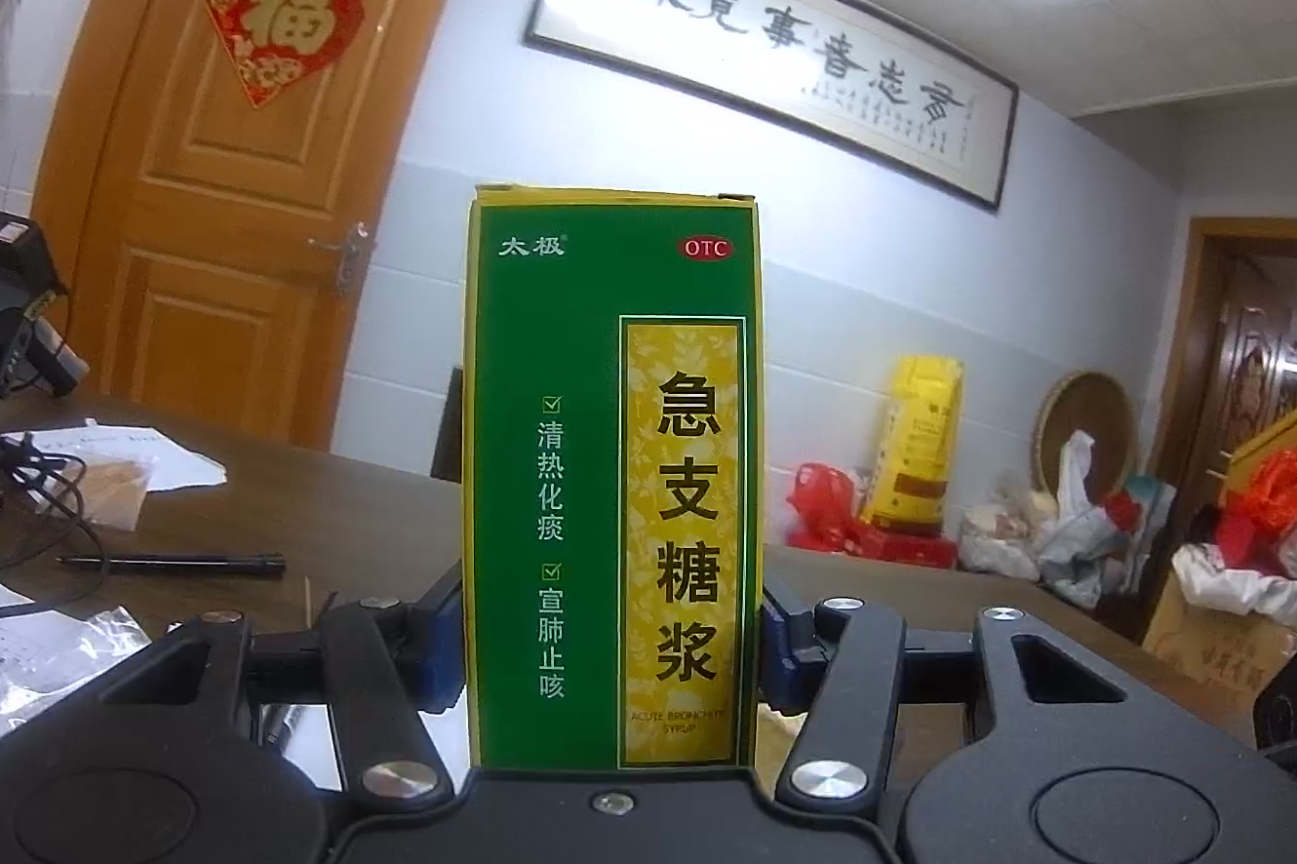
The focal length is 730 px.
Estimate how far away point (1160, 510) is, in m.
2.14
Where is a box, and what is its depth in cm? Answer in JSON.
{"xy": [611, 365], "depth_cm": 11.9}
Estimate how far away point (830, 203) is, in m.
2.02
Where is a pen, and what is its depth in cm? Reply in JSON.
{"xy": [124, 563], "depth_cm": 31.2}
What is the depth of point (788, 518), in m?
2.12
